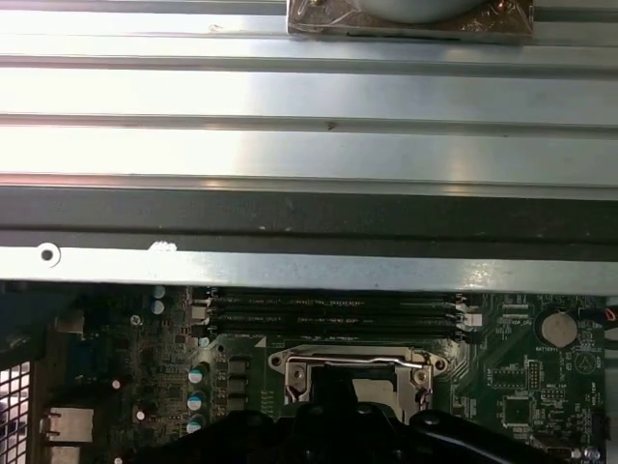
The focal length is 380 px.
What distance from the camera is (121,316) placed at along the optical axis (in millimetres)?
222

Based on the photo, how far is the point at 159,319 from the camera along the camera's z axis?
0.22 m

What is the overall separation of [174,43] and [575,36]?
26.9cm

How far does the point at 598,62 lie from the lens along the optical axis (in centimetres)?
25.4

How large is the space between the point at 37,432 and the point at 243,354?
10.7 cm

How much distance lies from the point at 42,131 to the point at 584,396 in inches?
14.67

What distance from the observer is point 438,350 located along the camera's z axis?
21.9 centimetres

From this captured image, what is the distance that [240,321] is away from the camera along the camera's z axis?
0.722 feet

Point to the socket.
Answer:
[352,372]

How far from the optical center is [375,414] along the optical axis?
11.0 cm

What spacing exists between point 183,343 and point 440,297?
150 millimetres

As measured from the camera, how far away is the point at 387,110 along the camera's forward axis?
0.25m

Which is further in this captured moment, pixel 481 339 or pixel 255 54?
pixel 255 54

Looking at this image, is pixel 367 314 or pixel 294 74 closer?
pixel 367 314

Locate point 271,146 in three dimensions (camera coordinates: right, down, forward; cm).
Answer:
(-2.3, -5.9, 25.2)

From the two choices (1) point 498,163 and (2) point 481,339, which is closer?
(2) point 481,339

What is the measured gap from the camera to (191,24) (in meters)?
0.26

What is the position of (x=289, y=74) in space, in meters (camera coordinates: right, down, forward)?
(-0.012, -0.107, 0.254)
